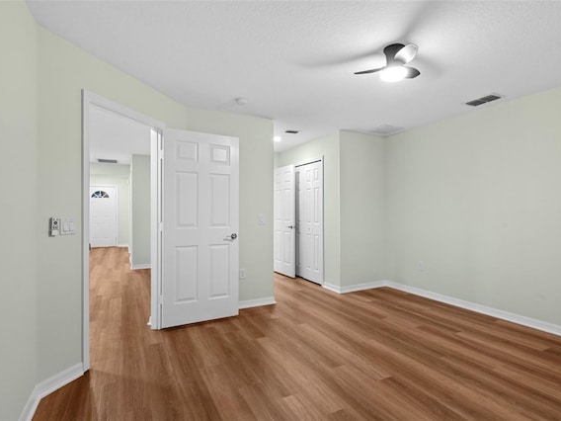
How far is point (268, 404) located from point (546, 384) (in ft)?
6.54

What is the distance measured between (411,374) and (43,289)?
2724 millimetres

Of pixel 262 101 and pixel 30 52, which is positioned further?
pixel 262 101

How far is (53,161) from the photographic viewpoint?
2231mm

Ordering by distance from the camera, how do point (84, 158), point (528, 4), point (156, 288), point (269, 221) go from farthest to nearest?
point (269, 221) > point (156, 288) > point (84, 158) > point (528, 4)

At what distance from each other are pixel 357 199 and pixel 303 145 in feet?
5.07

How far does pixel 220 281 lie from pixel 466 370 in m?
2.51

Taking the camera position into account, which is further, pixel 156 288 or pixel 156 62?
pixel 156 288

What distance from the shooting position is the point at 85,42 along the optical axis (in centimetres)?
233

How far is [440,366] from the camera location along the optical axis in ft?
8.04

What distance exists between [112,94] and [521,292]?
4.58 metres

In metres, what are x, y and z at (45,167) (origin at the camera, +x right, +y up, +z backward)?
(-1.63, 0.30, -2.18)

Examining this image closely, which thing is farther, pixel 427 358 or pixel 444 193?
pixel 444 193

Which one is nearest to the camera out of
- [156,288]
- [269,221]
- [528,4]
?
[528,4]

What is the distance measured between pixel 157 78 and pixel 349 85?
1.85m

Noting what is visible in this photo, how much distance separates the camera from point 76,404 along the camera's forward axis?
2.00 metres

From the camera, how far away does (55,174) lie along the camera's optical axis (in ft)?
7.35

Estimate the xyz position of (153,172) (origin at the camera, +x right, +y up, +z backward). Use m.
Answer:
(-1.41, 0.42, -3.47)

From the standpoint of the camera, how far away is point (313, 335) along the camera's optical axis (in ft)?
10.2

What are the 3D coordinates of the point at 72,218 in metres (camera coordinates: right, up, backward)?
(-1.56, -0.06, -2.35)

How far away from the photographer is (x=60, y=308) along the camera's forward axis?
227cm

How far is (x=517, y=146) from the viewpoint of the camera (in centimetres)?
341

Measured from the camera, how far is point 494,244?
11.9ft
